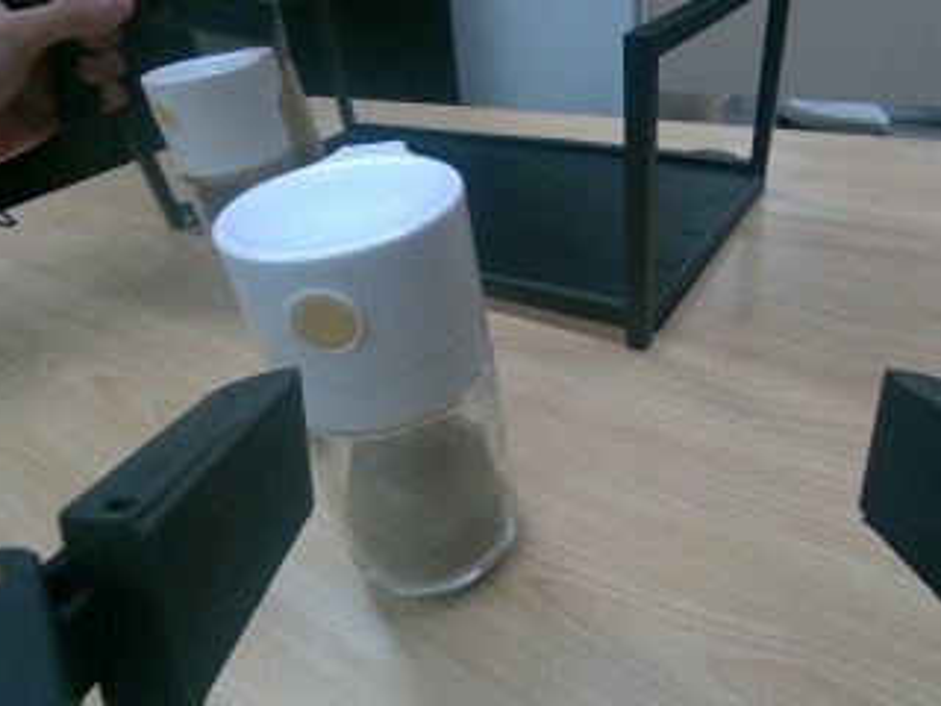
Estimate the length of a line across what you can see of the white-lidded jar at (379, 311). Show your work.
Physical size: about 12.4 cm
Opposite edges: (318, 167), (489, 567)
Apparent size = sqrt((489 - 318)^2 + (567 - 167)^2) = 435 px
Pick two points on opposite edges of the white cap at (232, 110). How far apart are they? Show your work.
Physical size: about 5.6 cm
Opposite edges: (162, 128), (277, 100)
Apparent size = sqrt((277 - 162)^2 + (128 - 100)^2) = 118 px
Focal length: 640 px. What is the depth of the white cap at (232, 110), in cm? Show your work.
Depth = focal length * physical size / apparent size = 640 * 5.6 / 118 = 30.4 cm
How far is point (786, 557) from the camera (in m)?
0.205
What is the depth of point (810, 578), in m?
0.199
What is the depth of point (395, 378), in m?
0.142
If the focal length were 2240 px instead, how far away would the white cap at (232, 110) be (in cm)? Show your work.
Depth = focal length * physical size / apparent size = 2240 * 5.6 / 118 = 106.3 cm
